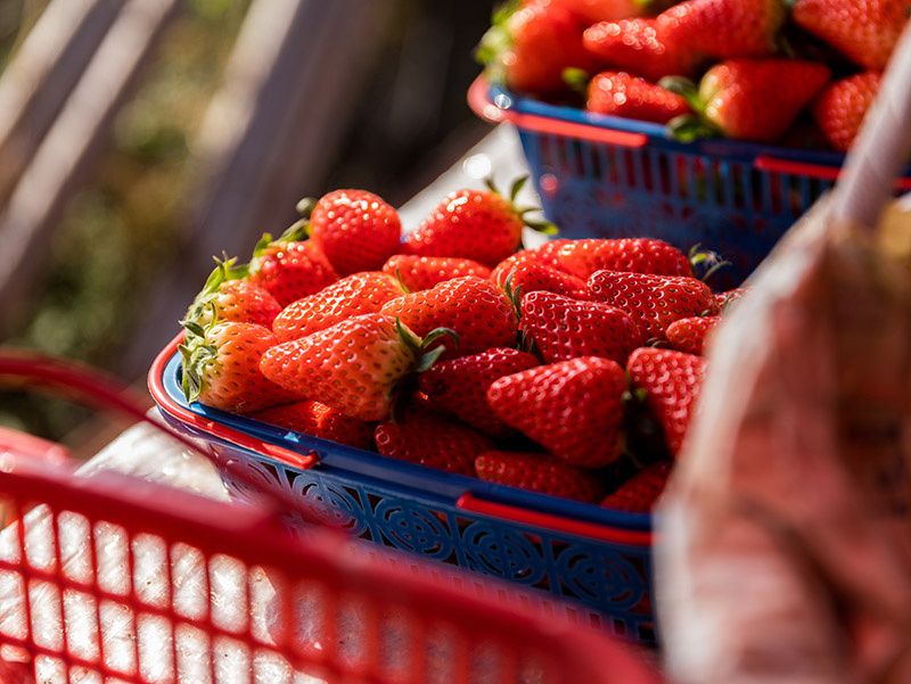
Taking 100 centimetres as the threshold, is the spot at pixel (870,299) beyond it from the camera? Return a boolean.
False

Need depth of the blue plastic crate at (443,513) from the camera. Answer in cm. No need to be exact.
I'd say 51 centimetres.

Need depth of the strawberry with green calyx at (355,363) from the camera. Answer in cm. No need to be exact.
About 53 centimetres from the camera.

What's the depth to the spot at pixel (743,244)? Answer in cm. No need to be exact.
Roughly 71 centimetres.

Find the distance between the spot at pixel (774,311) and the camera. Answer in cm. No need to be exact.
About 38 centimetres.

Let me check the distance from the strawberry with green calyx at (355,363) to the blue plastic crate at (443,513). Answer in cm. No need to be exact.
5 centimetres

